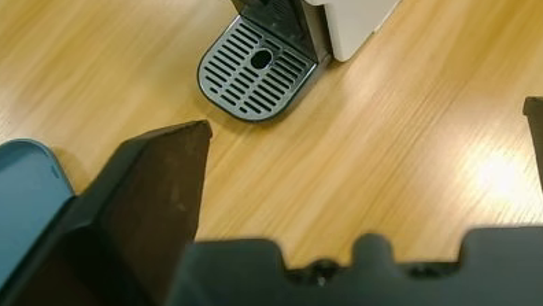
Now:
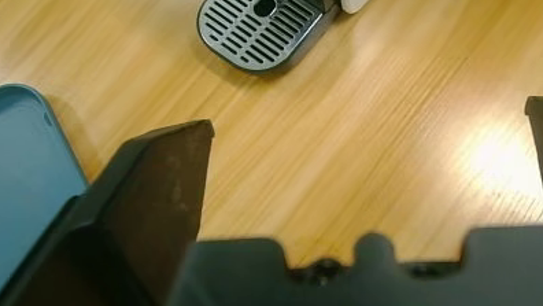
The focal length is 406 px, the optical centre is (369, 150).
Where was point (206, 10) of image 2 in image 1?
[205, 64]
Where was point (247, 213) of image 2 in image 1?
hidden
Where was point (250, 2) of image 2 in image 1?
[247, 55]
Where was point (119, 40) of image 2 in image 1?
[123, 92]
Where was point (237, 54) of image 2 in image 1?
[236, 105]
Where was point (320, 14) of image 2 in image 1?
[313, 64]
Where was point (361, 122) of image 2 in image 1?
[356, 165]
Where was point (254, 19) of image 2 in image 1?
[251, 71]
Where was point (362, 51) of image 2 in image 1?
[355, 96]
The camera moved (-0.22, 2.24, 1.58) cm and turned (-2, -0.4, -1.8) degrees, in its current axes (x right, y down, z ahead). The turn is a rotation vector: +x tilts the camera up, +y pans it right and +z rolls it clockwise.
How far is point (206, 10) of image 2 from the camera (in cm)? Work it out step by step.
In image 1: (205, 64)
Lens distortion: small
Without the rotation = (205, 64) rotated by (2, 0.4, 1.8) degrees = (210, 44)
Disparity in y = 44 − 10 = 34 px
Pixels from centre = 44 − 150 = -106 px
Depth = (focal length × move down − pixels from centre × move ahead) / disparity = (406 × 2.24 − (-106) × 1.58) / 34 = (909.44 − (-167.48)) / 34 = 1076.92 / 34 = 31.7 cm
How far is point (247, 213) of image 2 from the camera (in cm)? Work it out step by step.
In image 1: hidden, so can't triangulate
Depth ≈ 30.8 cm
